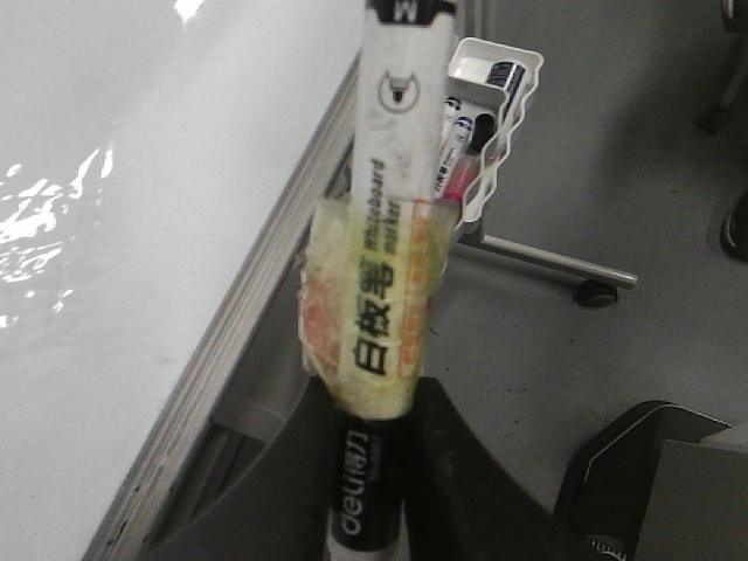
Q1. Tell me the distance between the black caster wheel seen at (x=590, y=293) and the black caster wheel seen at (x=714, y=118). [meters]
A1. 0.520 metres

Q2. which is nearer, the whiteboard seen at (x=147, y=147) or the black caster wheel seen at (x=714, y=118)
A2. the whiteboard

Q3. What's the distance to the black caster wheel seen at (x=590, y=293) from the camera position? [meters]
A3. 1.094 metres

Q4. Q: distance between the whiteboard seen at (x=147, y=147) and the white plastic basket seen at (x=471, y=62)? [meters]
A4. 0.421 metres

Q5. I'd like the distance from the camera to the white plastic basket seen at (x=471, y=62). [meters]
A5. 0.569 metres

